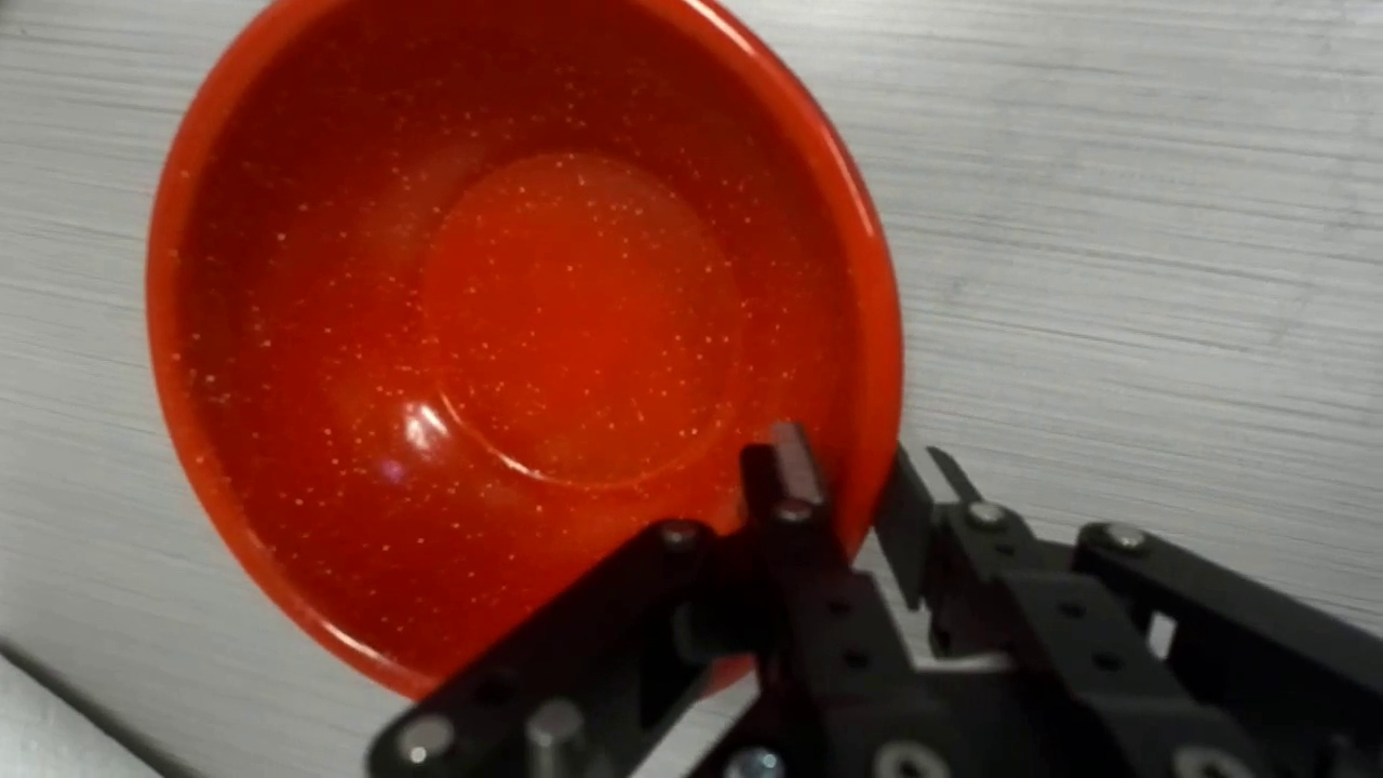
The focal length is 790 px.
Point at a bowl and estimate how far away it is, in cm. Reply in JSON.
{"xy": [585, 314], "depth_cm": 20.4}
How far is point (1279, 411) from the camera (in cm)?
18.2
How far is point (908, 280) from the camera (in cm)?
19.5
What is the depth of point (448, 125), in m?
0.18
